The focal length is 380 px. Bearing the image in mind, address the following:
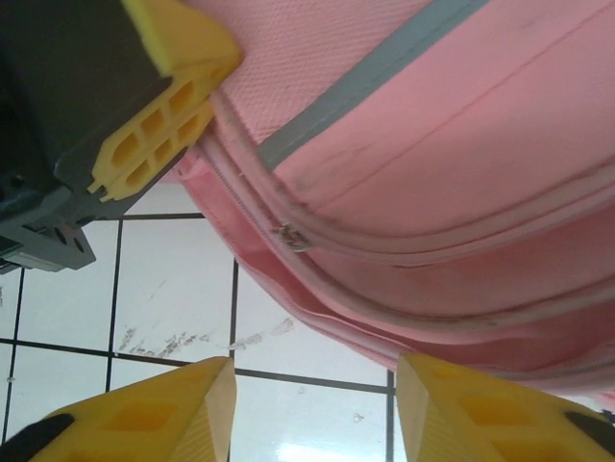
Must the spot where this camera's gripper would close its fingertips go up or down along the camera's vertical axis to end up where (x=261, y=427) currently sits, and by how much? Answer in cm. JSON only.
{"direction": "down", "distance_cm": 8.2}

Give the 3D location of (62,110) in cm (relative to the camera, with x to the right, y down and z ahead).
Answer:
(-5.9, -3.0, 9.1)

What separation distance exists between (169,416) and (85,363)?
265 mm

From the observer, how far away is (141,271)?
0.271 meters

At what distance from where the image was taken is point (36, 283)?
1.000 ft

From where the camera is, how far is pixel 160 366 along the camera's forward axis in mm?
257

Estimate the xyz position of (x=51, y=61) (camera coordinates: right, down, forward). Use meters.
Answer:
(-0.063, -0.043, 0.092)

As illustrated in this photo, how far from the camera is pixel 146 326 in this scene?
26.4 centimetres

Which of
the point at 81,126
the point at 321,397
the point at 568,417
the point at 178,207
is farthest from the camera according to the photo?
the point at 178,207

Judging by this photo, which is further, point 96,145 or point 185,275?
point 185,275

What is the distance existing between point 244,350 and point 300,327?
1.58 inches

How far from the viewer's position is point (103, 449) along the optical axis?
0.190 feet

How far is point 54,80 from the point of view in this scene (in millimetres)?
92

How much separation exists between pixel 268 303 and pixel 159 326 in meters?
0.084

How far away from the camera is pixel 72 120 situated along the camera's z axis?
0.092 m

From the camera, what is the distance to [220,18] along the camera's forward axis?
13.2 cm

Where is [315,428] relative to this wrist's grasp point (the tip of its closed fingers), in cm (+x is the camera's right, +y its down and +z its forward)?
(0.3, 7.7, 12.5)

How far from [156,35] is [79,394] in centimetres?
27.8

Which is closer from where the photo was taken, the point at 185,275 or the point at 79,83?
the point at 79,83

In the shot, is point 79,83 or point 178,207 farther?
point 178,207

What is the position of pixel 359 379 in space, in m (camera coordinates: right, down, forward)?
(0.030, 0.081, 0.213)

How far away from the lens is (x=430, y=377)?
0.076 meters

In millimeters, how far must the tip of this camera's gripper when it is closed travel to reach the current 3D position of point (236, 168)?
81

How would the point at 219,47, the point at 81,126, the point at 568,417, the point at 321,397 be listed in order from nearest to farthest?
the point at 568,417 → the point at 81,126 → the point at 219,47 → the point at 321,397

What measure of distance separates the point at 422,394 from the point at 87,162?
9.7 centimetres

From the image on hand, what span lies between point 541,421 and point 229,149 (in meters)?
0.121

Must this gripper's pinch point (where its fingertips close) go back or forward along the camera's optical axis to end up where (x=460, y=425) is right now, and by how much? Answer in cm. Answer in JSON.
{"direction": "back", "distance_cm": 3.4}
